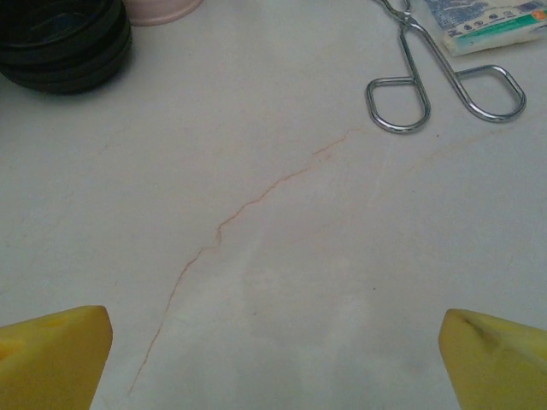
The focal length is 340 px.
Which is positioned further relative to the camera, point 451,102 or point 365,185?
point 451,102

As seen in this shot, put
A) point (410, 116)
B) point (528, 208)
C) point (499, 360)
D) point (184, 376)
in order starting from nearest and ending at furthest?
point (499, 360) → point (184, 376) → point (528, 208) → point (410, 116)

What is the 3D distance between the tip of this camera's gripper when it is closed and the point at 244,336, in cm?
7.2

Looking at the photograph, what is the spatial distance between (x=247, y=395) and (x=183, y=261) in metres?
0.070

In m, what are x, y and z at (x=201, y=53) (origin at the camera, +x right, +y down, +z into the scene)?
(-0.052, -0.111, 0.245)

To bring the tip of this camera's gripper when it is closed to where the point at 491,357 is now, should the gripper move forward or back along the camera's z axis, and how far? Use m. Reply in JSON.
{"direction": "back", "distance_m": 0.020}

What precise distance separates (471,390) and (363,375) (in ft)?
0.254

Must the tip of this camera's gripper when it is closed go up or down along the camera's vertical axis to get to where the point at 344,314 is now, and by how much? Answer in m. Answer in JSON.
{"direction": "down", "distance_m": 0.020}

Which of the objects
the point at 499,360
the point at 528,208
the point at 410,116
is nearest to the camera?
the point at 499,360

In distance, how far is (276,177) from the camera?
0.650ft

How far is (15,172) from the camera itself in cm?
19.8

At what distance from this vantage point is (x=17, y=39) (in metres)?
0.213

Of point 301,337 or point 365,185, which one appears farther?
point 365,185

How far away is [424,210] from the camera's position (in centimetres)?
19.0

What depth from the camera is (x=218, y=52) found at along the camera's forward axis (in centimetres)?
24.5

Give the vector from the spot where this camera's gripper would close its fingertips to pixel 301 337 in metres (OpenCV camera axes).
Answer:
(0.013, 0.029, 0.065)

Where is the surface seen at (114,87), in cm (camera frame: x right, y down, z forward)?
(-10.8, -8.1, 22.9)

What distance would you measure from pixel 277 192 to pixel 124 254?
89mm

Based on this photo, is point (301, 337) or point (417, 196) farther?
point (417, 196)

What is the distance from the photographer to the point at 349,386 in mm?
150

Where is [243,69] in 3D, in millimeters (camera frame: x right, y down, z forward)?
(-20, -96, 238)

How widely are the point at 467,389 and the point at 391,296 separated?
0.085 meters

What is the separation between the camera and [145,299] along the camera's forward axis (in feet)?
0.545

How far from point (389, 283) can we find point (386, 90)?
0.135m

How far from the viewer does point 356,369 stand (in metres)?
0.153

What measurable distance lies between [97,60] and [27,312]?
14.7 cm

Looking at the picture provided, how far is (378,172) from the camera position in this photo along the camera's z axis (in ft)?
0.659
